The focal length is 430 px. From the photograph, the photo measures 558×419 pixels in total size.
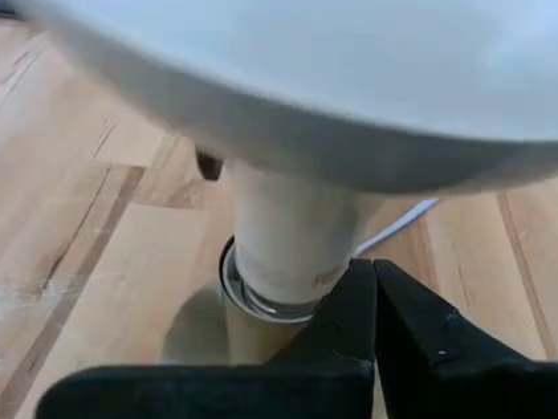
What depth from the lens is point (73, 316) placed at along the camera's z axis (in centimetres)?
20.7

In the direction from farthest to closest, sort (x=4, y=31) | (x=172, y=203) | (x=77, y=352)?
(x=4, y=31)
(x=172, y=203)
(x=77, y=352)

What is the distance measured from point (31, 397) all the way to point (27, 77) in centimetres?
25.1

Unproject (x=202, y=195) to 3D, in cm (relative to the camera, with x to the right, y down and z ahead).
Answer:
(-4.4, -0.8, 26.2)

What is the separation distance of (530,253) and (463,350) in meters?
0.214

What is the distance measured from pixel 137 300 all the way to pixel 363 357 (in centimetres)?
17.3

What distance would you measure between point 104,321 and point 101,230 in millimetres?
57

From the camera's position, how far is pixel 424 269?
22.8 cm

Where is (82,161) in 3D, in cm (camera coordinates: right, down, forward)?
(-11.8, -3.0, 28.0)

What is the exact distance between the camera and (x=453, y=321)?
0.069m

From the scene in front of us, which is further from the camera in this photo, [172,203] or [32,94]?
[32,94]

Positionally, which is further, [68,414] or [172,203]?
[172,203]

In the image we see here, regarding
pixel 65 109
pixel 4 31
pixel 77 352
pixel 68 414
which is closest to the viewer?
pixel 68 414

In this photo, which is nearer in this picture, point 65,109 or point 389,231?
point 389,231

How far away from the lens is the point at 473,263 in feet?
0.758

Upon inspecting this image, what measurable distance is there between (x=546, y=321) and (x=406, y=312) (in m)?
0.180

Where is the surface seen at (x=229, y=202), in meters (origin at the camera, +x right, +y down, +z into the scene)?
(-0.028, -0.004, 0.259)

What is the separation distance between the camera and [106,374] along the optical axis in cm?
3.7

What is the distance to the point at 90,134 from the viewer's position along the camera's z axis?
299 mm

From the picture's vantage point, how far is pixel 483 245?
24.0 cm

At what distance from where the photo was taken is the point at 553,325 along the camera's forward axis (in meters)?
0.203

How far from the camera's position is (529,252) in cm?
23.7

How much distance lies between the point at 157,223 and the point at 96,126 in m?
0.102
